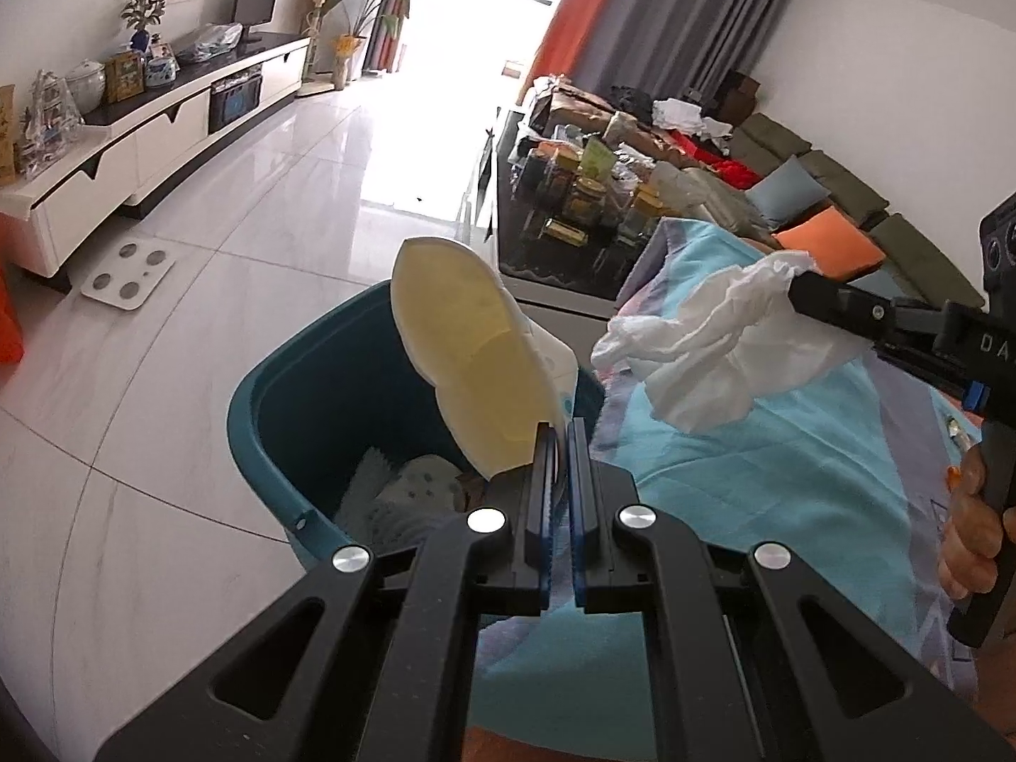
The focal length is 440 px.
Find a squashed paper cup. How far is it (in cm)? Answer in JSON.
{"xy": [474, 354], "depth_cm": 12.0}
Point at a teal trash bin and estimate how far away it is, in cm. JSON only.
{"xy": [311, 383], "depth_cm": 22.7}
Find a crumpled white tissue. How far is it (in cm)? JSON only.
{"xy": [722, 340], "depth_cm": 17.0}
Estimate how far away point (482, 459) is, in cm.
11.6
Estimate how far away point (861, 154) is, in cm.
193.2
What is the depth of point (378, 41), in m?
2.540
